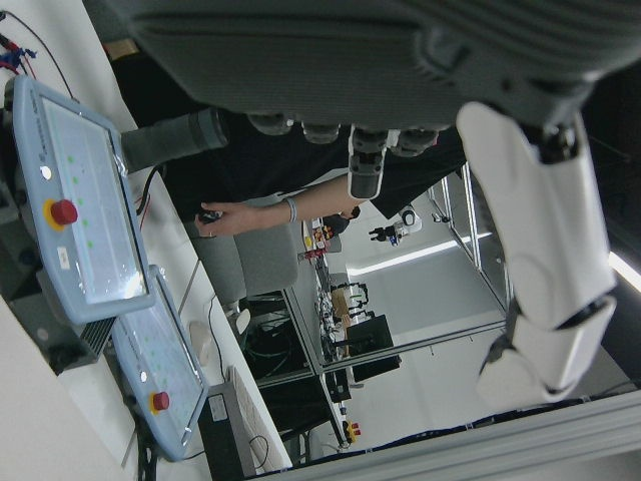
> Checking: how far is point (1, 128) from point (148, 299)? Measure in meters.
It's about 0.295 m.
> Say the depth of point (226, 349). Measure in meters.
1.253 m from the camera.
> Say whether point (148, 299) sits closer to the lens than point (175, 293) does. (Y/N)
Y
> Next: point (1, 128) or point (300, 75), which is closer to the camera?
Looks like point (300, 75).
